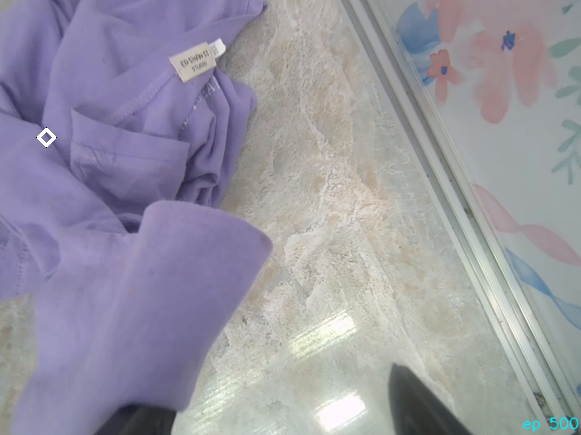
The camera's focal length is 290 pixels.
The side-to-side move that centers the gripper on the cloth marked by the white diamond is 14.9cm left.
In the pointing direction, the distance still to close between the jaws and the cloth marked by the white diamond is 12.8cm.
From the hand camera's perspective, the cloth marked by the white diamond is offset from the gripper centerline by 4.6cm up.
